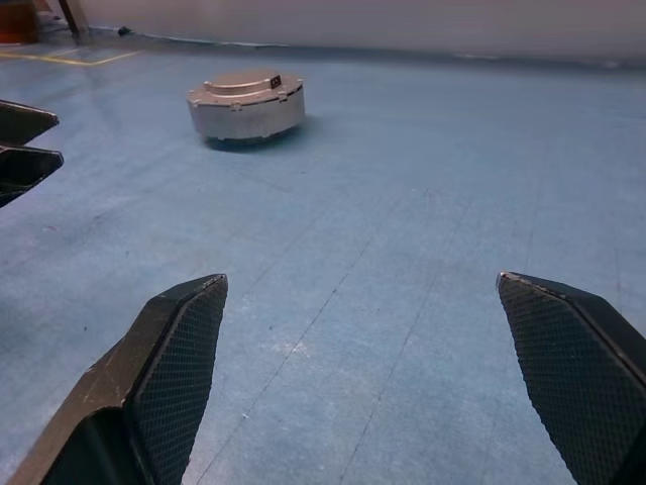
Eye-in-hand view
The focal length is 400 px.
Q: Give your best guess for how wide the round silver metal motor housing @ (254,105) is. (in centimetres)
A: about 6.2 centimetres
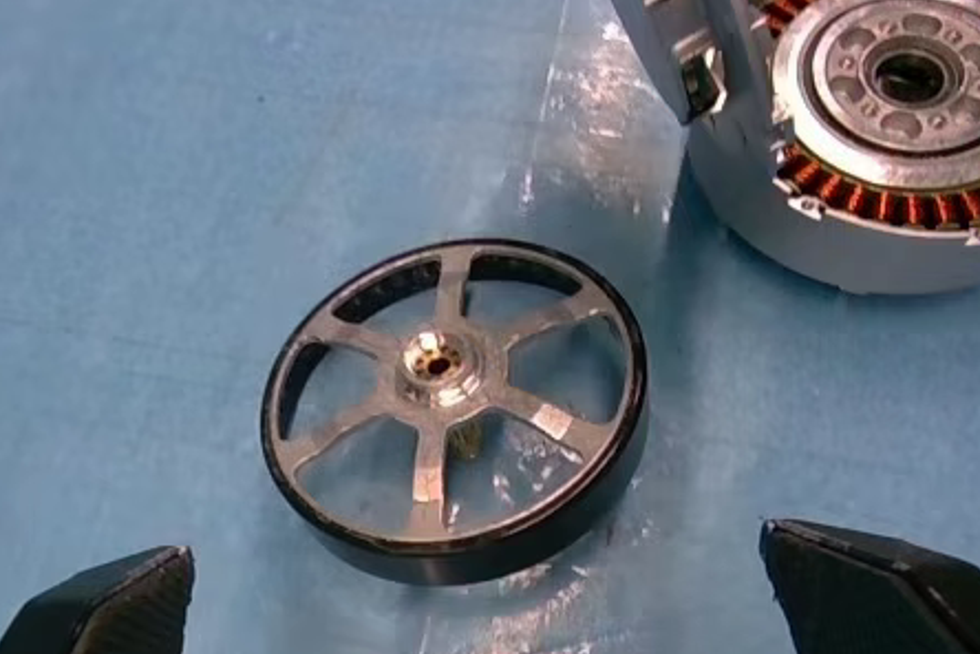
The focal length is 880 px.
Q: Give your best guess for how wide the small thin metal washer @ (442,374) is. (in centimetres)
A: about 8.0 centimetres
